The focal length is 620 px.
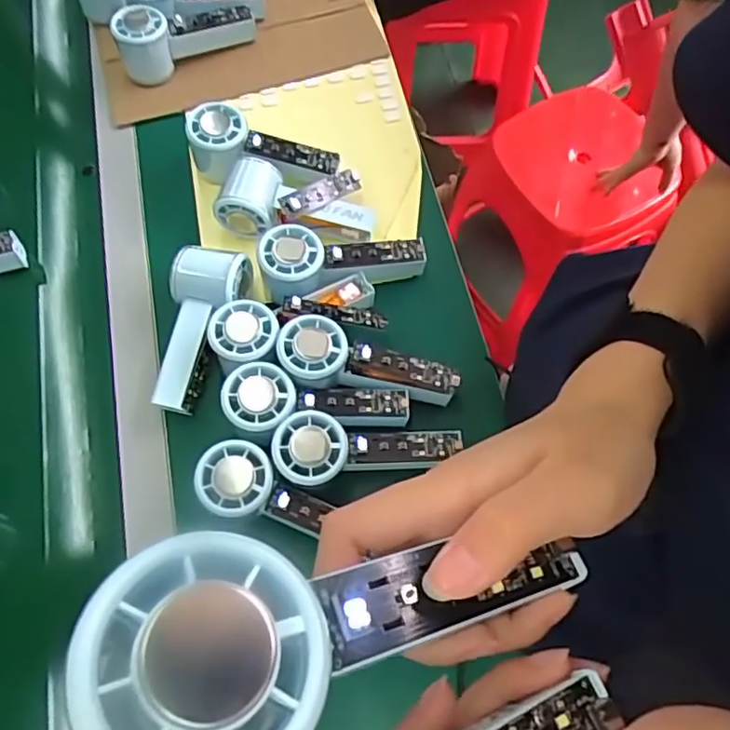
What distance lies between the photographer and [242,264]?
0.55m

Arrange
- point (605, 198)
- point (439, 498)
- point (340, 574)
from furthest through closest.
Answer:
point (605, 198) > point (439, 498) > point (340, 574)

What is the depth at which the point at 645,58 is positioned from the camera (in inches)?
41.37

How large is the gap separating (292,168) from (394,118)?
15.0 cm

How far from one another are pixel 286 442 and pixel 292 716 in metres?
0.34

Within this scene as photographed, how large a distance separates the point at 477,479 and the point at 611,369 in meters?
0.09

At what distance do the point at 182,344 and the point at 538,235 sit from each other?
803mm

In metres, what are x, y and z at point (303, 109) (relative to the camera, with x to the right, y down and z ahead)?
(-0.068, -0.280, 0.678)

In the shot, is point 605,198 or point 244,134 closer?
point 244,134

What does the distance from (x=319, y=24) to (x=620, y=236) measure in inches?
23.08

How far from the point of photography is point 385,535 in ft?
0.66

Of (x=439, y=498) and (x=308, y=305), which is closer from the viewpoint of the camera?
(x=439, y=498)

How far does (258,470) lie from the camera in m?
0.47

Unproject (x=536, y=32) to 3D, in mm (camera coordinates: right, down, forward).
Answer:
(323, -626, 1162)

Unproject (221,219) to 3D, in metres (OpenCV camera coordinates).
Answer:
(-0.137, -0.138, 0.587)

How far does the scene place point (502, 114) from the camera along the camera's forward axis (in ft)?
4.23

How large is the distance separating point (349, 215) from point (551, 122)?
602mm

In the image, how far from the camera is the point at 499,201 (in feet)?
3.63

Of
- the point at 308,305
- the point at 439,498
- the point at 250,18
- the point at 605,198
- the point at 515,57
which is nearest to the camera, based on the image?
the point at 439,498

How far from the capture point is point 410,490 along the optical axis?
209 millimetres

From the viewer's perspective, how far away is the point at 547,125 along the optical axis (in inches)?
40.31

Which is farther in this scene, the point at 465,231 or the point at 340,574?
the point at 465,231

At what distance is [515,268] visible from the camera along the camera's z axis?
144.9cm
